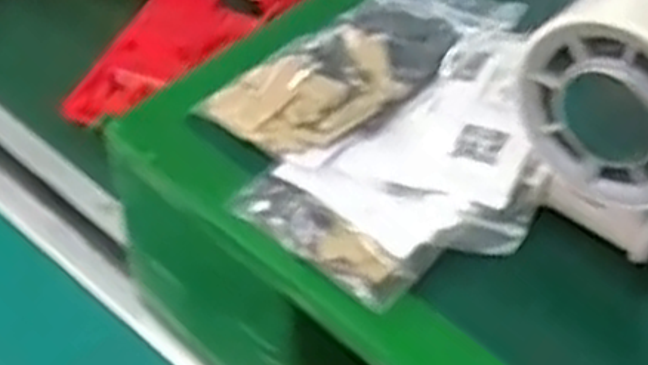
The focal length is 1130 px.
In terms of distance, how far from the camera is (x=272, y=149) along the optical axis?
38.7 cm

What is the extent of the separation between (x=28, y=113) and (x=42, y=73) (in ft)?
0.074

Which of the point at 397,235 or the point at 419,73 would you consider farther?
the point at 419,73

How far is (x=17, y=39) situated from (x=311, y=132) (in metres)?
0.274

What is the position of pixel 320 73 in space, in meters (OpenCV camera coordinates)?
(-0.001, -0.039, 0.405)

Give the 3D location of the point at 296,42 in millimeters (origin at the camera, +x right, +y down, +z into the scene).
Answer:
(-10, -53, 425)

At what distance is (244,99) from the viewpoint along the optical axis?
0.403 meters

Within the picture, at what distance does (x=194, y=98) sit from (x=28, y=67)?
222mm

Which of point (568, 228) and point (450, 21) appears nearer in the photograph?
point (568, 228)

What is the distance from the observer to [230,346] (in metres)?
0.427

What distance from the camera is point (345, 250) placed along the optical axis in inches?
13.99

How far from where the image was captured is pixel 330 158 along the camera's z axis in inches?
14.88

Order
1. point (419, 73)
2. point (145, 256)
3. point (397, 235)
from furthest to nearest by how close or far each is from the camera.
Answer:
point (145, 256) → point (419, 73) → point (397, 235)

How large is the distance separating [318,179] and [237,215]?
29mm

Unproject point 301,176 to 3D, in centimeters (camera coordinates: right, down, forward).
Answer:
(-0.8, -0.2, 37.7)

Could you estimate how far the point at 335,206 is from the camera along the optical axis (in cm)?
36.8

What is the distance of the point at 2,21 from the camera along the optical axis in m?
0.603

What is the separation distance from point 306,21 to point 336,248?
12.1cm

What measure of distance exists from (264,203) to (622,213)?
115 mm

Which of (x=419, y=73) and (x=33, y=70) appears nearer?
(x=419, y=73)

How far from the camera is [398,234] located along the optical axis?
0.355 m

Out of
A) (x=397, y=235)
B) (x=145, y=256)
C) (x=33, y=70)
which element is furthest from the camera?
(x=33, y=70)

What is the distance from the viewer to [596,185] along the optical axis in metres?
0.333
